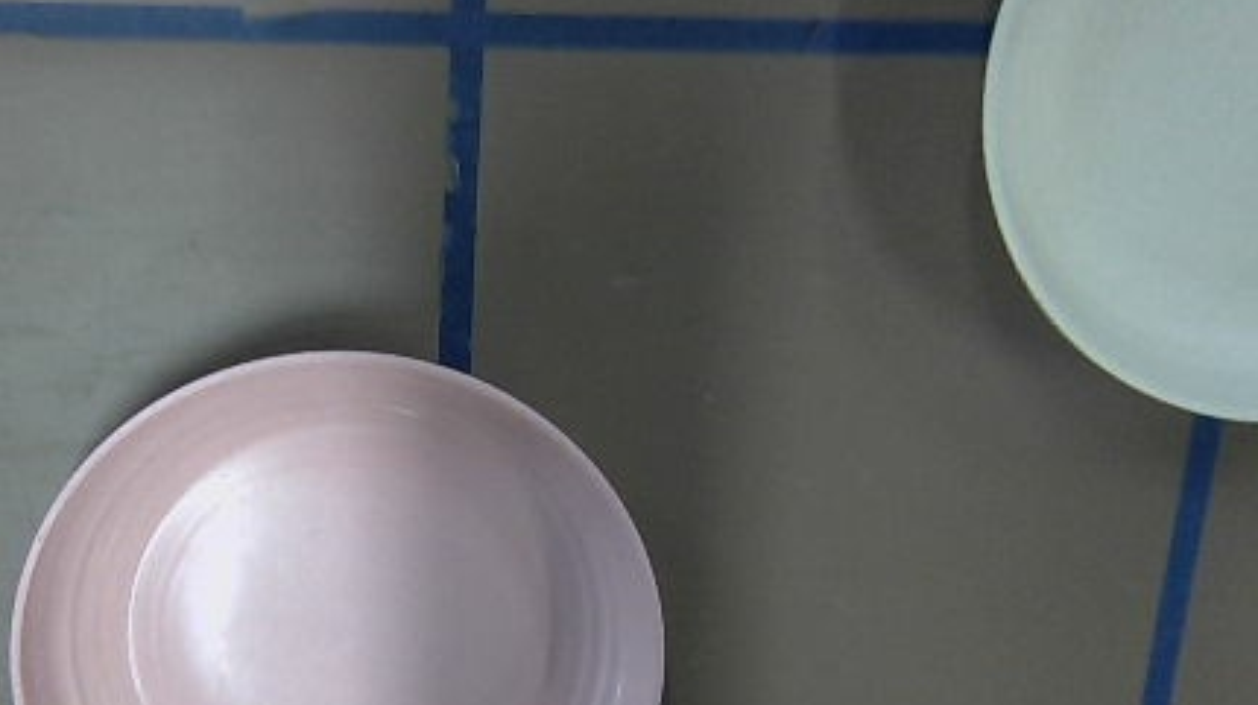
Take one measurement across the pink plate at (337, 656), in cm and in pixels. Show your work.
Real size ≈ 20.5 cm
Opposite edges: (13, 650), (662, 650)
Apparent size = 662 - 13 = 649 px
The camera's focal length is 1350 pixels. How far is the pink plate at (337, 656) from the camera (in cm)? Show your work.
Distance = focal length · real size / apparent size = 1350 · 20.5 / 649 = 42.6 cm
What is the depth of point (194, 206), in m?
0.403
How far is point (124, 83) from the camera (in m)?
0.391
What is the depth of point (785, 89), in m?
0.397
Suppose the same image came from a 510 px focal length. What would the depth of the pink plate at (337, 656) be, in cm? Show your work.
Distance = focal length · real size / apparent size = 510 · 20.5 / 649 = 16.1 cm
